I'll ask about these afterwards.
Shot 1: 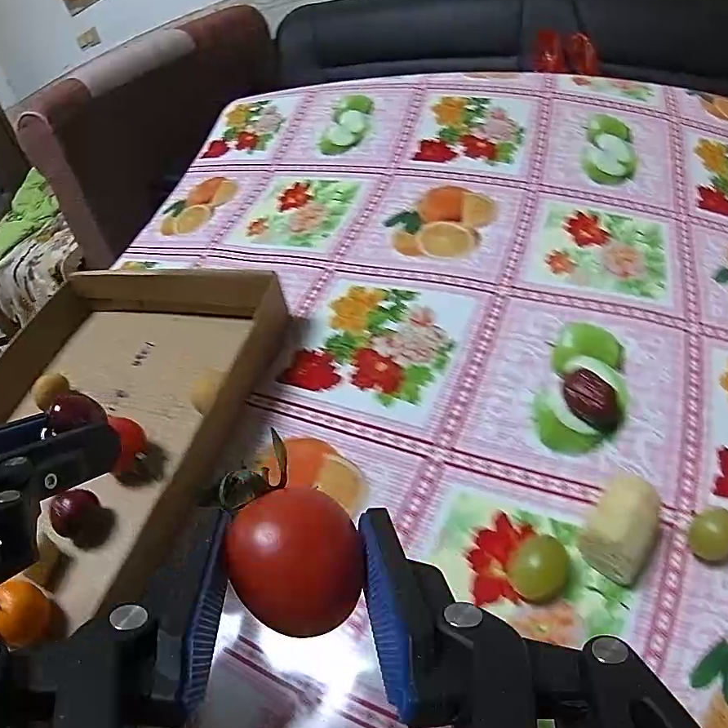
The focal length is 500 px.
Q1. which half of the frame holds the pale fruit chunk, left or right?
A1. right

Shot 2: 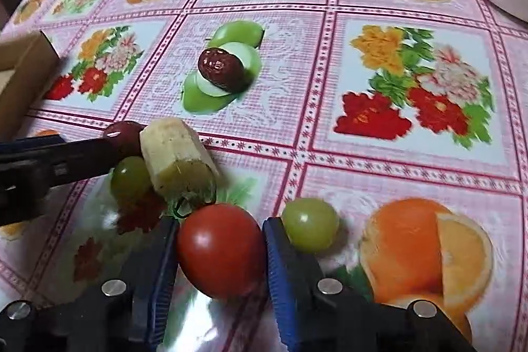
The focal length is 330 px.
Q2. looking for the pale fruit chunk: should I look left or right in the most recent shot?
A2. left

